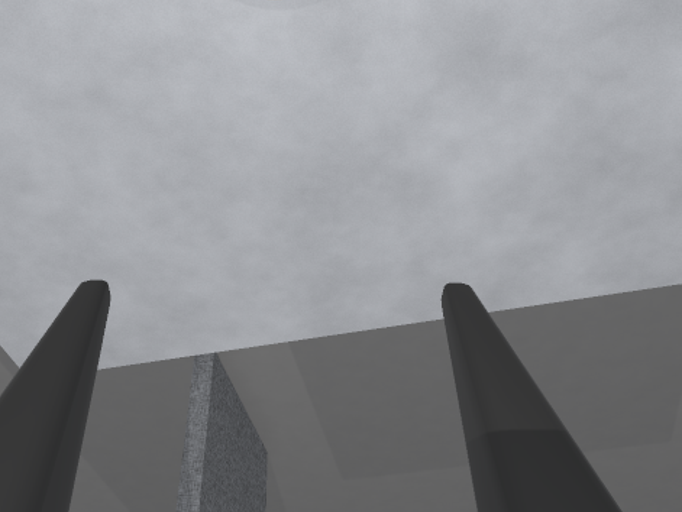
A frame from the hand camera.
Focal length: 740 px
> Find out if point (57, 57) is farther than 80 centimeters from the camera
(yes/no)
No.
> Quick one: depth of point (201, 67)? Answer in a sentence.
The estimated depth of point (201, 67) from the camera is 34.7 centimeters.
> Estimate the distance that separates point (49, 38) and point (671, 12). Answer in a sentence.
Measured in 3D, the distance from point (49, 38) to point (671, 12) is 28.4 centimeters.
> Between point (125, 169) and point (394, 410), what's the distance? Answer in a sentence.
distance from point (125, 169) to point (394, 410) is roughly 188.6 centimeters
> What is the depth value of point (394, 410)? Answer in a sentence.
In camera coordinates, point (394, 410) has a depth of 219.0 centimeters.
